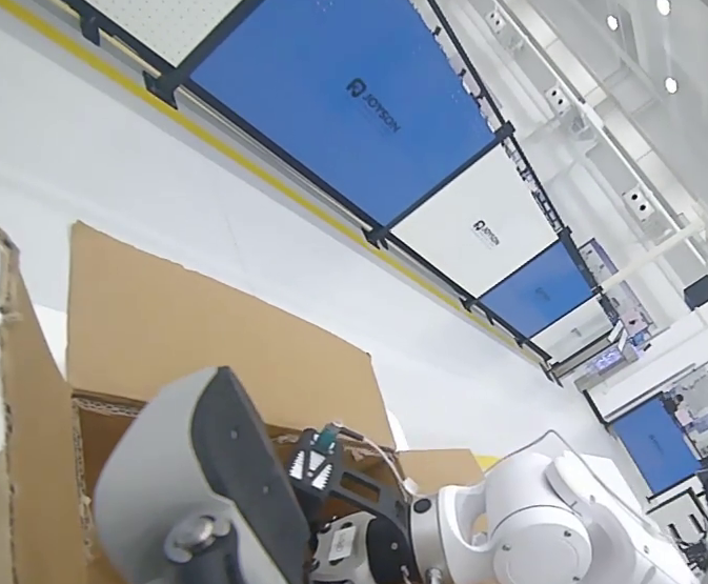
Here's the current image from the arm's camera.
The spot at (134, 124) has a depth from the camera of 204.1 cm.
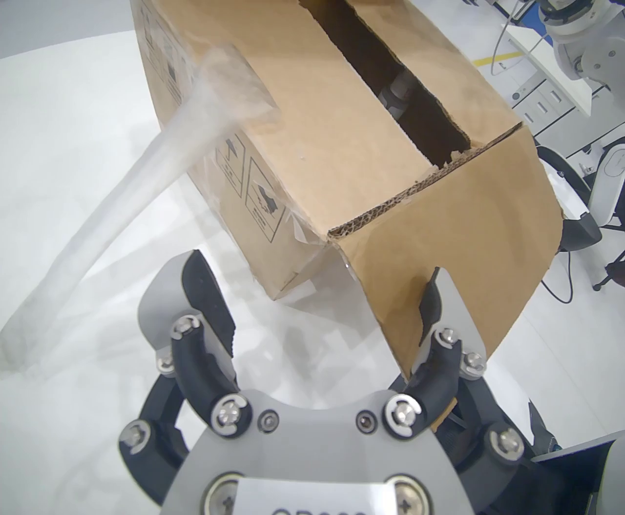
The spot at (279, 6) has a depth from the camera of 15.4 cm.
